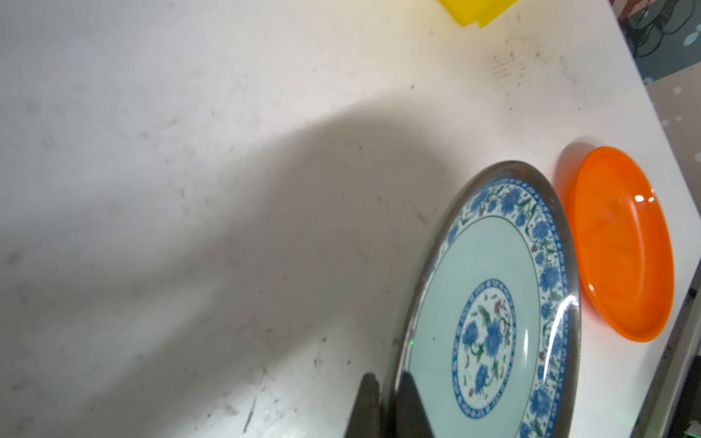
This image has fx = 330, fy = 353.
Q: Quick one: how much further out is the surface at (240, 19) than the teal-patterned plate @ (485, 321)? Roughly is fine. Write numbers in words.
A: Twenty-three millimetres.
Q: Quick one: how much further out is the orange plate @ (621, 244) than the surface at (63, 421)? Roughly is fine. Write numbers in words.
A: One hundred fifty-four millimetres.
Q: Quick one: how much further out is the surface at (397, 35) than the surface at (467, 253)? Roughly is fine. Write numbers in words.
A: Seventy-four millimetres.
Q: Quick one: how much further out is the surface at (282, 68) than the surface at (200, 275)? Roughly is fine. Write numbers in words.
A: Twenty-five millimetres.
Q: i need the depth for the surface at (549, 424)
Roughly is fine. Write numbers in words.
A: One hundred sixty millimetres.
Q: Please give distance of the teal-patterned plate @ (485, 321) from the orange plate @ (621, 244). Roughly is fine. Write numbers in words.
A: Two hundred thirty-two millimetres.
